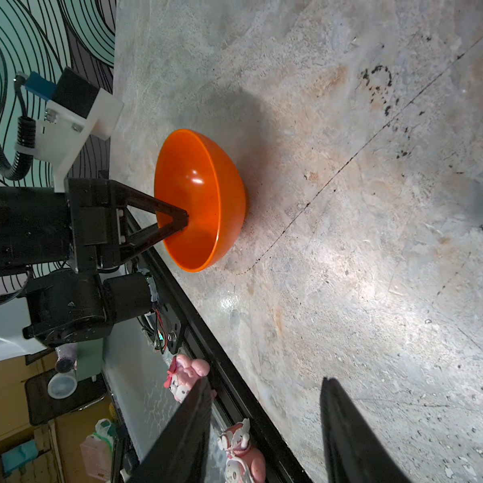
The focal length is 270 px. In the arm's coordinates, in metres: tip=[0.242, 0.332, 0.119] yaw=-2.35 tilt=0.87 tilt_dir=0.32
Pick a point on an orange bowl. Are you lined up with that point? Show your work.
Orange bowl: at (201, 209)
Spot straight below the gripper: (389, 308)
Error right in the picture: about -0.181 m
Error up in the picture: about 0.057 m
Picture right, in the arm's axes = (cos(yaw), sin(yaw)) = (cos(-2.35), sin(-2.35)) = (-0.703, -0.711)
Picture up, in the arm's axes = (-sin(yaw), cos(yaw)) = (0.711, -0.703)
Move = error right * picture right + error up * picture up = -0.181 * (-0.703, -0.711) + 0.057 * (0.711, -0.703) = (0.168, 0.089) m
Goal = tip + move = (0.242, 0.332) + (0.168, 0.089) = (0.410, 0.421) m
Length of the move = sqrt(0.168^2 + 0.089^2) = 0.190 m
Lined up (within 0.02 m)? 0.190 >= 0.02, so no
